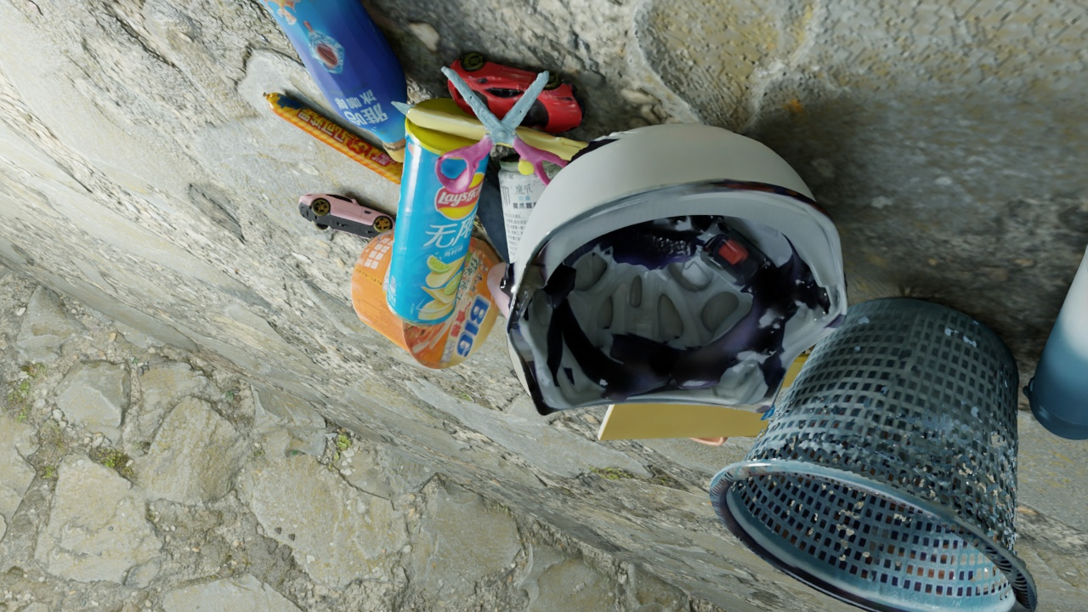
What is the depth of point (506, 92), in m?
0.561
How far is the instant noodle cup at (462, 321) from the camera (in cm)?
87.3
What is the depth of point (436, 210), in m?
0.649
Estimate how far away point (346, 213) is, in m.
0.890
